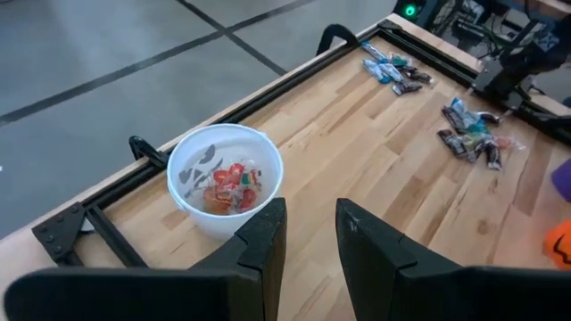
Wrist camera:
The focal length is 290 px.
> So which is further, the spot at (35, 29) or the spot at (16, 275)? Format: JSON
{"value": "spot at (35, 29)"}
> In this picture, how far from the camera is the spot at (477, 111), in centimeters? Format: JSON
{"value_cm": 73.2}
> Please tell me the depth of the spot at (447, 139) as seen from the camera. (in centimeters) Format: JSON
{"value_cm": 64.1}
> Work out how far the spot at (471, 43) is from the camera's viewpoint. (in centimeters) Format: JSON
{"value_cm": 241.7}
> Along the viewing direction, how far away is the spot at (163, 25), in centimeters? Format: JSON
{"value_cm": 219.9}
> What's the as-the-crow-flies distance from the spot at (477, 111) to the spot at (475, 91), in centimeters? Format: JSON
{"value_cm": 7.4}
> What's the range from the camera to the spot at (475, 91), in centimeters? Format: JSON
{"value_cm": 76.9}
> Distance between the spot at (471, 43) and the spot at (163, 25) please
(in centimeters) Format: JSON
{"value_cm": 251.7}
